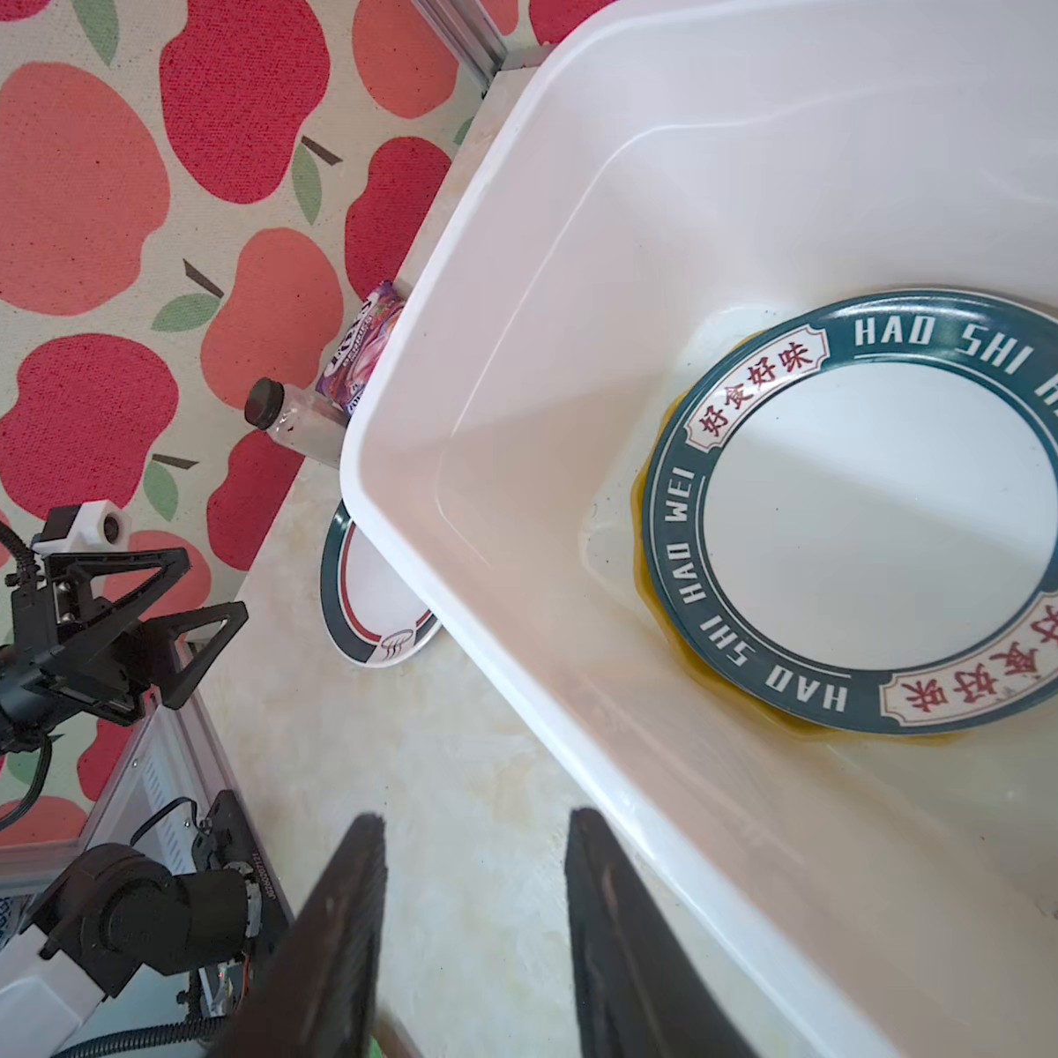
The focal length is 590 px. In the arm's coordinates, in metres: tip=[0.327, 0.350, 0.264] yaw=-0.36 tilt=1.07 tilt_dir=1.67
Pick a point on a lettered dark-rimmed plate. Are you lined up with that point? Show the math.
Lettered dark-rimmed plate: pixel (907, 509)
Spot straight below the gripper: (647, 839)
Error right in the image ~ 0.070 m
Error up in the image ~ 0.115 m
Image right, in the arm's axes = (cos(yaw), sin(yaw)) = (cos(-0.36), sin(-0.36)) = (0.936, -0.352)
Image up, in the arm's axes = (-sin(yaw), cos(yaw)) = (0.352, 0.936)
Move = error right * image right + error up * image up = 0.070 * (0.936, -0.352) + 0.115 * (0.352, 0.936) = (0.106, 0.083) m
Target = tip + move = (0.327, 0.350) + (0.106, 0.083) = (0.433, 0.433) m
Distance to move = sqrt(0.106**2 + 0.083**2) = 0.135 m
Lined up (within 0.02 m)? 0.135 >= 0.02, so no
